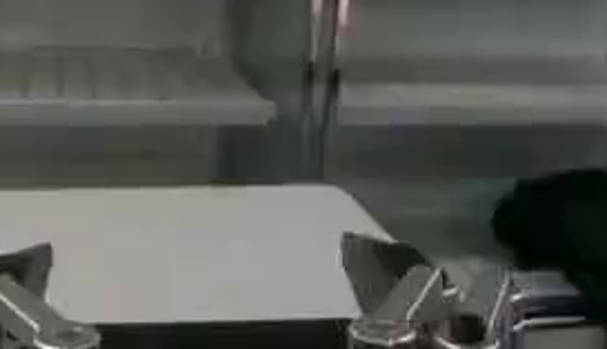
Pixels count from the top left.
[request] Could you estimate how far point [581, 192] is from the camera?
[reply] It's roughly 1.55m from the lens.
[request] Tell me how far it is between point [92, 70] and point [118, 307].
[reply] Estimated: 0.94m.
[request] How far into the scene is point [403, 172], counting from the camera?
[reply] Depth: 1.79m.
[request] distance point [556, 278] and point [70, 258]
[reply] It's about 1.16m.
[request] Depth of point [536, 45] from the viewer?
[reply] Around 1.83m.
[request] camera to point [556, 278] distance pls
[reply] 1.49m or so.
